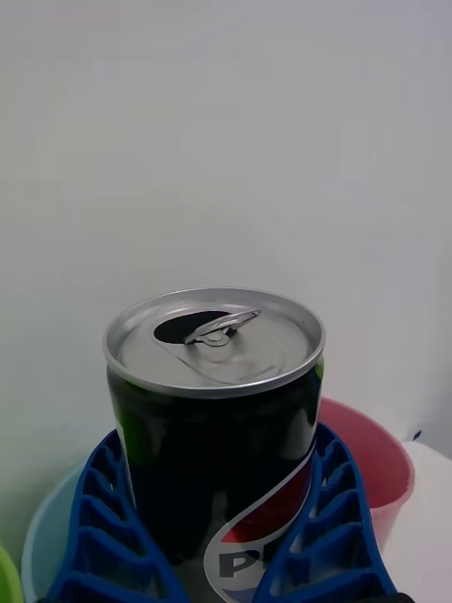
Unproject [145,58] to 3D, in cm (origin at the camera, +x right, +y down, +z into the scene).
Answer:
(-4.9, -15.1, 22.7)

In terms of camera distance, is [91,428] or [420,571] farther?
[420,571]

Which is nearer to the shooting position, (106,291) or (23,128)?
(23,128)

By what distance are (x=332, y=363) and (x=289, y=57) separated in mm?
342

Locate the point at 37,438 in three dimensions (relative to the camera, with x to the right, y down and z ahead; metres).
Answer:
(-0.137, 0.099, 0.269)

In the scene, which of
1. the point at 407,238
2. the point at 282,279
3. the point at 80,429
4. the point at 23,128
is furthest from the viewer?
the point at 407,238

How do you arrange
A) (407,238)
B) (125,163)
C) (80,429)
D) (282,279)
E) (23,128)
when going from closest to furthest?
(23,128) → (125,163) → (80,429) → (282,279) → (407,238)

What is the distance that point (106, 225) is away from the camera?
0.815ft

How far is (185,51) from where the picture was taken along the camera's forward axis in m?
0.24

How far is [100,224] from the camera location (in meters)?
0.24

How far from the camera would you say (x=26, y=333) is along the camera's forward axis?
0.24 m

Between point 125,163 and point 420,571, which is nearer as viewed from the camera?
point 125,163

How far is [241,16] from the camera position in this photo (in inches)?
9.91

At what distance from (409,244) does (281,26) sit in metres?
0.32

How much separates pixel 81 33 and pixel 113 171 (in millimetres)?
73

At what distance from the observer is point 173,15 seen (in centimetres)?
22.7

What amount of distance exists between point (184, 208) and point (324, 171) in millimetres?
155

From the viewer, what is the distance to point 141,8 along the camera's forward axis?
8.49 inches

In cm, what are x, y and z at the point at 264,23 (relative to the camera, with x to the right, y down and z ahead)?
(2.8, -20.1, 26.3)

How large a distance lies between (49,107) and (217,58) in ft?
0.39

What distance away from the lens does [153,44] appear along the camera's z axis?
8.90 inches

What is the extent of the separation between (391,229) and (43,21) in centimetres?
39.9

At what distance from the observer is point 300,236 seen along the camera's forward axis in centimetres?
36.2
